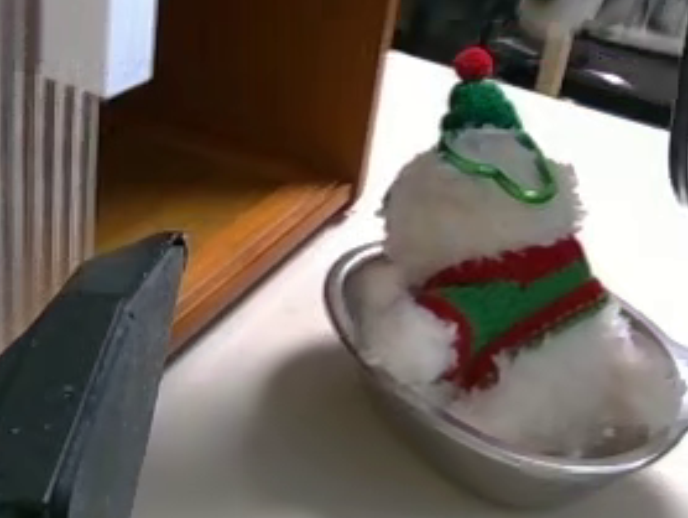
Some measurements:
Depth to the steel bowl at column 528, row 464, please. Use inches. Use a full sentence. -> The distance between the lens and the steel bowl at column 528, row 464 is 11.9 inches.
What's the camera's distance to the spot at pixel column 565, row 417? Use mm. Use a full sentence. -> From the viewpoint of this photo, the spot at pixel column 565, row 417 is 336 millimetres away.
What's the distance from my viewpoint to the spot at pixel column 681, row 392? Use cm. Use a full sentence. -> Measured from the camera, the spot at pixel column 681, row 392 is 33.1 centimetres away.
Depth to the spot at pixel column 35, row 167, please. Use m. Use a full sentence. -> From where the picture was taken, the spot at pixel column 35, row 167 is about 0.238 metres away.
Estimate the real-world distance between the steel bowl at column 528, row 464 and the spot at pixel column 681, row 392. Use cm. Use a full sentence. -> The distance separating the steel bowl at column 528, row 464 and the spot at pixel column 681, row 392 is roughly 6.7 centimetres.
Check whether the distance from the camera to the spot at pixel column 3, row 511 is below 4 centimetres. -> No
